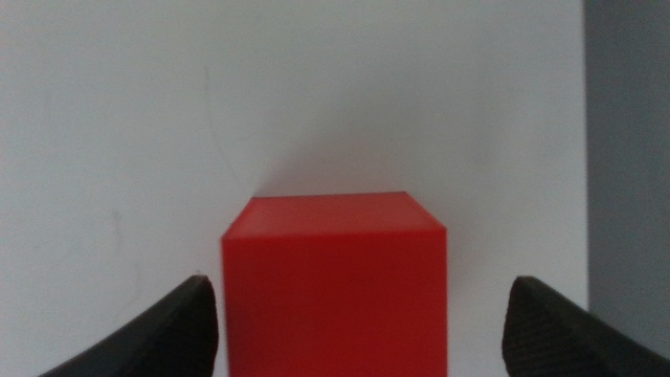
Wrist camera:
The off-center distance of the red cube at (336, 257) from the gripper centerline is 0.6 cm to the left.
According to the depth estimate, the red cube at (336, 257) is 10.3 cm from the camera.
